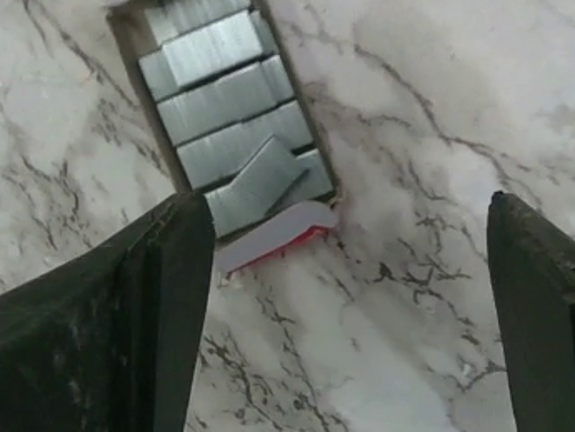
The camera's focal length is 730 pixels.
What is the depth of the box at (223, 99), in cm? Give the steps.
Physical span ≈ 4.2 cm
Opposite edges: (152, 130), (293, 70)
Apparent span = √((293 - 152)² + (130 - 70)²) = 153 px
Distance = focal length × physical span / apparent span = 730 × 4.2 / 153 = 20.0 cm
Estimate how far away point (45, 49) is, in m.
0.193
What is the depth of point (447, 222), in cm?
20.3
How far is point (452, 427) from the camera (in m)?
0.206
